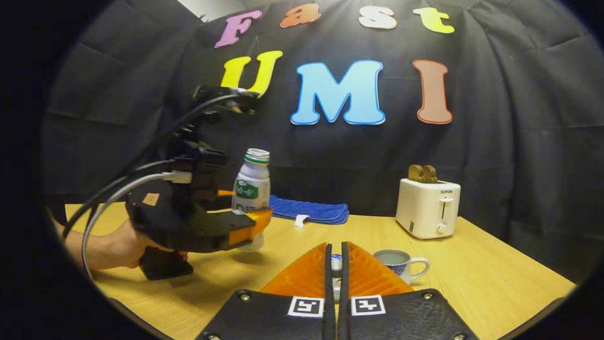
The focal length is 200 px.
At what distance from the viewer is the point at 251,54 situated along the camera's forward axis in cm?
82.5

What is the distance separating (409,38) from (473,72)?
0.340 m

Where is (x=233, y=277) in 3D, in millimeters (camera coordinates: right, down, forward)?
(-122, 203, 271)

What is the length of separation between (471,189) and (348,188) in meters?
0.480

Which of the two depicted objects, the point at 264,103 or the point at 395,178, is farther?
the point at 264,103

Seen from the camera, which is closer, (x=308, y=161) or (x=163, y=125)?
(x=308, y=161)

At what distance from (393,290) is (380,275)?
1.6 centimetres

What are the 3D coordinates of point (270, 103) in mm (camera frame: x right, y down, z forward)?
(-140, -316, 780)

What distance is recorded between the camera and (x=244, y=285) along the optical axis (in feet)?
0.824

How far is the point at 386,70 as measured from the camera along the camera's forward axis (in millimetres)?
636

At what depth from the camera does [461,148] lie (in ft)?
1.803

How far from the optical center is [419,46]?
1.916 ft

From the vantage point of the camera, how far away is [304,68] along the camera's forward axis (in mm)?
742

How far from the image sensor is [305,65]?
0.742 m

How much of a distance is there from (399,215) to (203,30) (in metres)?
1.795

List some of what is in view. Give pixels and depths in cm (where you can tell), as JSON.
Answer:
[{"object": "folded blue cloth", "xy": [308, 210], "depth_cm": 67.9}, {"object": "toaster", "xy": [427, 208], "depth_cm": 39.3}, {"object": "teapot lid", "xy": [336, 269]}, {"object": "wooden table", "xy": [490, 278]}]

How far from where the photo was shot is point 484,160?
1.582ft

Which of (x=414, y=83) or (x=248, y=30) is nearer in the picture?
(x=414, y=83)
